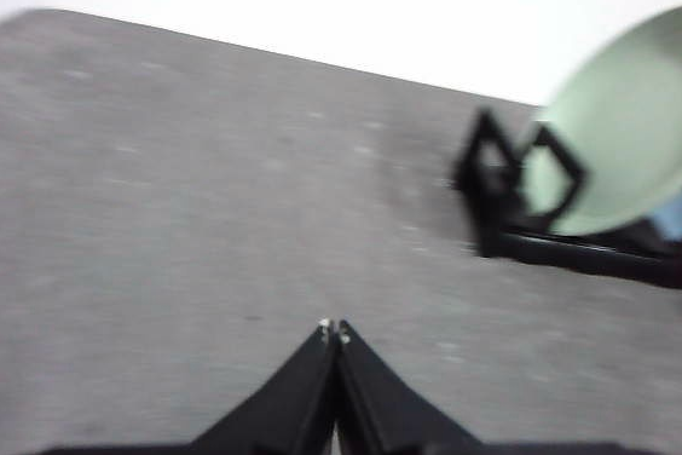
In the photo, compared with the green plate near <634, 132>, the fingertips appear lower.
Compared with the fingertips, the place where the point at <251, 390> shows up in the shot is lower.
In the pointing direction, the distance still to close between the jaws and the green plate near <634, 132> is 0.31 m.
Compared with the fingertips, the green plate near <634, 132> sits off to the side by 0.23 m right.
